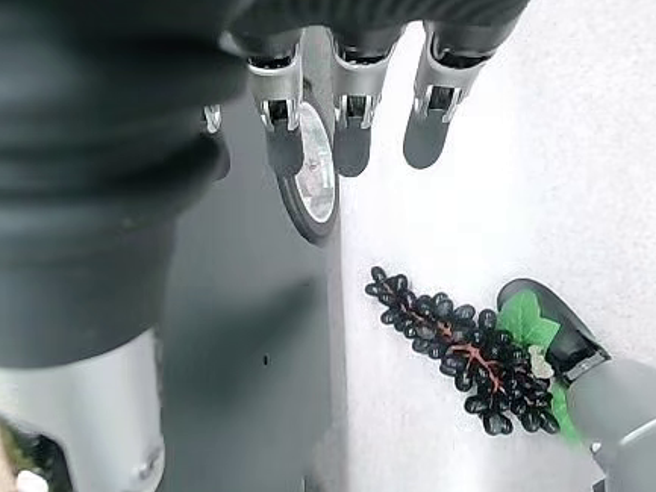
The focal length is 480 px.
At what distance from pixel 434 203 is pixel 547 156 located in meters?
0.138

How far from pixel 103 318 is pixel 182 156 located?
0.076 ft

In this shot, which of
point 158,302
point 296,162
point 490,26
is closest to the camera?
point 158,302

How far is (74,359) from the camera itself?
2.34 inches

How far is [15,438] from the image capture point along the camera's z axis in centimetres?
6.3

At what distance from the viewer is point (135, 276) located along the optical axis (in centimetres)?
6.1

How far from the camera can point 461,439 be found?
59.3 centimetres

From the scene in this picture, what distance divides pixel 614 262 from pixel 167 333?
504 mm

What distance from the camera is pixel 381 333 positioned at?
2.097ft

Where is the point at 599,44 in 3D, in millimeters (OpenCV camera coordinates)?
(314, -233, 614)

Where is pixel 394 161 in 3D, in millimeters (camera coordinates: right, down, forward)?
(88, -113, 670)

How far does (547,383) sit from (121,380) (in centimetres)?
56.0

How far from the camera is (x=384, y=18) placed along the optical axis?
9.2 centimetres

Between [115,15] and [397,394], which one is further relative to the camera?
[397,394]

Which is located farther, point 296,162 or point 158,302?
point 296,162

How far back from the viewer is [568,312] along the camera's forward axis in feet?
1.842

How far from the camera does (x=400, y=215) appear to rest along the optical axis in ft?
2.152

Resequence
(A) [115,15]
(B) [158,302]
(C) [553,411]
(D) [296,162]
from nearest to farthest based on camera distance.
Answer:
(A) [115,15], (B) [158,302], (D) [296,162], (C) [553,411]

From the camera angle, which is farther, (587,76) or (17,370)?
(587,76)

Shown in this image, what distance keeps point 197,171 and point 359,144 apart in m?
0.134

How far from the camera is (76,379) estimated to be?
0.061 meters

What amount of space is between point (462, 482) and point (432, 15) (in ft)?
2.009

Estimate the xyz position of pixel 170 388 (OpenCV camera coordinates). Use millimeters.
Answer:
(-107, 96, 310)
